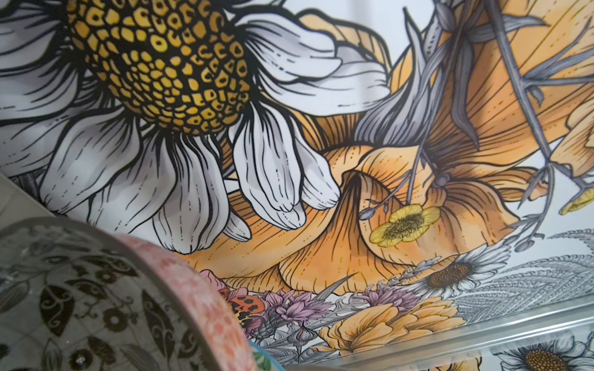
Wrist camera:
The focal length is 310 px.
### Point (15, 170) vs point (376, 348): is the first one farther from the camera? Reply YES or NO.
NO

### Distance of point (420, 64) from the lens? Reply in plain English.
Its depth is about 215 mm.

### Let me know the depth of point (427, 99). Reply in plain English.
233 mm or so.

